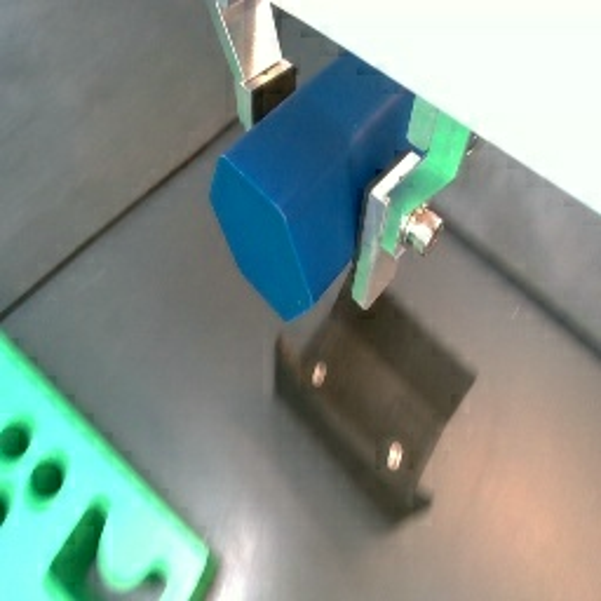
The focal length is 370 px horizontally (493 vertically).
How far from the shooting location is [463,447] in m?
0.30

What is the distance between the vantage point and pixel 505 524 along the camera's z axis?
0.28 m

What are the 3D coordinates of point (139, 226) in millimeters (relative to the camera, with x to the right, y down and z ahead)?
(-154, -58, 368)

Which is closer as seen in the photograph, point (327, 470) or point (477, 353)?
point (327, 470)

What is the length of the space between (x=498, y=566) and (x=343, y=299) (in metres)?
0.19

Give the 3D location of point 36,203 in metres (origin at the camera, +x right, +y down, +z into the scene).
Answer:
(-0.228, -0.067, 0.322)

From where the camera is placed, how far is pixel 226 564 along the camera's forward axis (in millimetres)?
257

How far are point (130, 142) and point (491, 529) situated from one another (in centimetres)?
40.9

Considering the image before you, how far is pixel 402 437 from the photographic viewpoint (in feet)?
0.96

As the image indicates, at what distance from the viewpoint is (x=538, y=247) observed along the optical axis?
35.0 centimetres

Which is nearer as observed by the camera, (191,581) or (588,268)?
(191,581)

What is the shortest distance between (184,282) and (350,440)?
7.60 inches

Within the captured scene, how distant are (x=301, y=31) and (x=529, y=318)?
0.34 meters

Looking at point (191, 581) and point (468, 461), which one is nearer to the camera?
point (191, 581)

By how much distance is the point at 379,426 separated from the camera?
11.61 inches

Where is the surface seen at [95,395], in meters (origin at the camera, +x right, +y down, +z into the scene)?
(-0.162, 0.057, 0.298)

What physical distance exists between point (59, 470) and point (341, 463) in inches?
7.76

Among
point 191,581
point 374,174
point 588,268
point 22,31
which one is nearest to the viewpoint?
point 374,174

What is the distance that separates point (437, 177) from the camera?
10.6 centimetres

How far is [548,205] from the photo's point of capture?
34.5 centimetres

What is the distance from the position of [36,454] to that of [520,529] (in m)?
0.34

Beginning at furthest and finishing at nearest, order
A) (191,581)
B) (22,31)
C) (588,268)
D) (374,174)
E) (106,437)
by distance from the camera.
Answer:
(588,268) > (22,31) > (106,437) > (191,581) > (374,174)

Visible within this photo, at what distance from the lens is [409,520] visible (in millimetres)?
275
